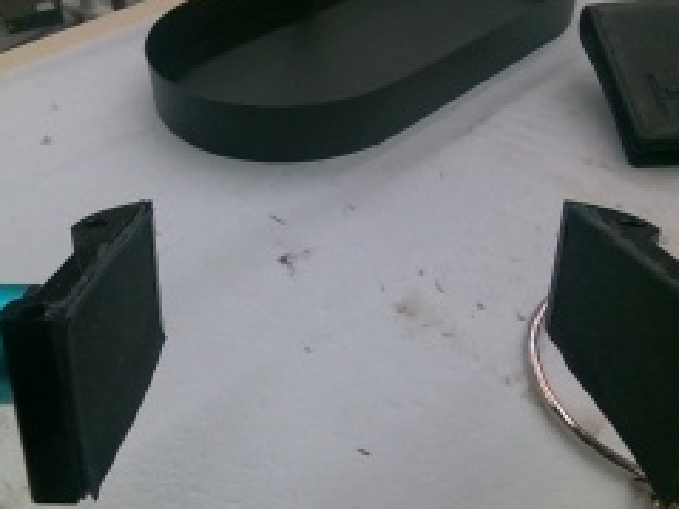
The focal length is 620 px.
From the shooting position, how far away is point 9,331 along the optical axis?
0.227 feet

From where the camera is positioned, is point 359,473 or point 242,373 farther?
point 242,373

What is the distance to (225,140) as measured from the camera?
0.28 metres

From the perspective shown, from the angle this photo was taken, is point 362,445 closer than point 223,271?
Yes

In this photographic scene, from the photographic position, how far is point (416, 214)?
26.0cm

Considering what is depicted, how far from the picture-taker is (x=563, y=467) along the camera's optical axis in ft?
0.59

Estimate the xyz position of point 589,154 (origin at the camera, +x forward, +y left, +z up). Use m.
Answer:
(0.289, -0.114, 0.046)

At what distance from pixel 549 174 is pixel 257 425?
17.2cm

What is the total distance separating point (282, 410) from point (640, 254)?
0.13 meters

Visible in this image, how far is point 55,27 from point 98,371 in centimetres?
219.1

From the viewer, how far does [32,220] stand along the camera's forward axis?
0.856 ft

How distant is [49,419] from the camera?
0.07m

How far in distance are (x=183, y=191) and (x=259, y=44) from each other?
149 millimetres

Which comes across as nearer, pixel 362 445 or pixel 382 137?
pixel 362 445

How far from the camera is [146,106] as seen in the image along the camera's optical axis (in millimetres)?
326

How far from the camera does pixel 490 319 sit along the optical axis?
219 mm

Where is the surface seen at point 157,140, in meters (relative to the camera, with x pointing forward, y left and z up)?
(0.304, 0.092, 0.057)

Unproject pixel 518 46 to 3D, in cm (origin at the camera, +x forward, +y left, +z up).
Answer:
(34.6, -9.9, 11.6)

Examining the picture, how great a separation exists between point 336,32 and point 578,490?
1.003 feet

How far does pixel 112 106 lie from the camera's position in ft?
1.07

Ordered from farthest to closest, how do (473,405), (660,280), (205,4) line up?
(205,4), (473,405), (660,280)

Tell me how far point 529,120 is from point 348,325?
16.0 centimetres

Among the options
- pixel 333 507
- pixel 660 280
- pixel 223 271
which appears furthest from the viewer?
pixel 223 271
